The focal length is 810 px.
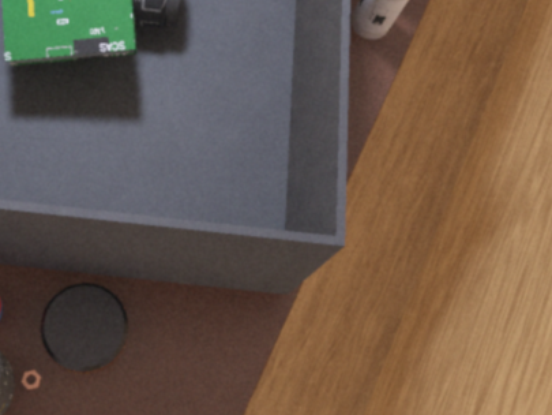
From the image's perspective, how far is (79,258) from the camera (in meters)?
0.76

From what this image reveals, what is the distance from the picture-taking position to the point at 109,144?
862mm

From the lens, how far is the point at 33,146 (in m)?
0.84

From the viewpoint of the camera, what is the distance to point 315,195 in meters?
0.74

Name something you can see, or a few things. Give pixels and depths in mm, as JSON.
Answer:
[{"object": "can", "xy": [85, 328], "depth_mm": 774}]

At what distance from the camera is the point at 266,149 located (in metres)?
0.90

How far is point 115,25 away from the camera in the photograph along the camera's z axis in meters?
0.81

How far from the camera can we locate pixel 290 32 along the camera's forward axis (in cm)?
94.1
